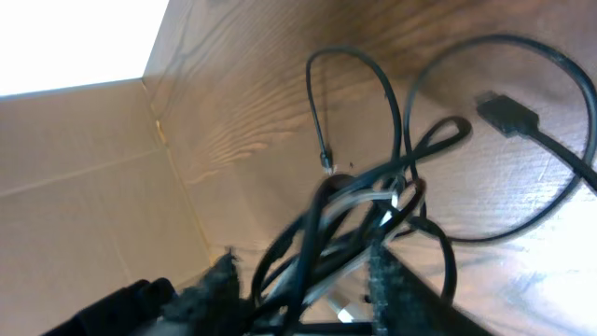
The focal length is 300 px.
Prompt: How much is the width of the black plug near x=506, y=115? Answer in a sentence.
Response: To fit around the black plug near x=506, y=115, the fingers should spread 2.4 cm.

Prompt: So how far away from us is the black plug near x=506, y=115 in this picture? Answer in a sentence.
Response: Looking through the camera, the black plug near x=506, y=115 is about 22.7 cm away.

